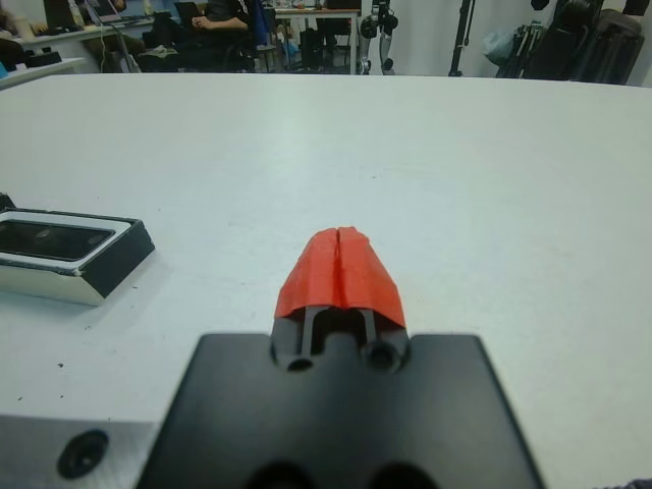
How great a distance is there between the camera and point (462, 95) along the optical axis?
0.491 meters

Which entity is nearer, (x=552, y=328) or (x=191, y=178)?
(x=552, y=328)

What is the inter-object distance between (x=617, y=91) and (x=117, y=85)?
934 millimetres

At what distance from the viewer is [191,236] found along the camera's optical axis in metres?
0.198

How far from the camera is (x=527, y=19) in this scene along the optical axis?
7.171 ft

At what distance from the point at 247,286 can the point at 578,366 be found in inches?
6.04

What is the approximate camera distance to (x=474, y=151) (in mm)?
308

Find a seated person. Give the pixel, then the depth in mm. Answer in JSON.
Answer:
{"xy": [219, 15], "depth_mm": 2000}

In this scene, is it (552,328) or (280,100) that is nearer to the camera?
(552,328)

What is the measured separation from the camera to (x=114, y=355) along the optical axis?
130 millimetres

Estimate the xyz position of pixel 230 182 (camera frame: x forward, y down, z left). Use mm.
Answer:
(260, -69, 90)

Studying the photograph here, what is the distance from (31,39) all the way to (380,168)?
8.128 feet

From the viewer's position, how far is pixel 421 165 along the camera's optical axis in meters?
0.284

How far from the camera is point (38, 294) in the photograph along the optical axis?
0.512ft

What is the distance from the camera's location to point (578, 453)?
0.097 meters

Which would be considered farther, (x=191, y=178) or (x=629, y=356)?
(x=191, y=178)

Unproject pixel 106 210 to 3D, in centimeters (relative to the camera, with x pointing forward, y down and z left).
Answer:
(22.6, -4.0, 17.2)

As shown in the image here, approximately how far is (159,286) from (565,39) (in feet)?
6.144
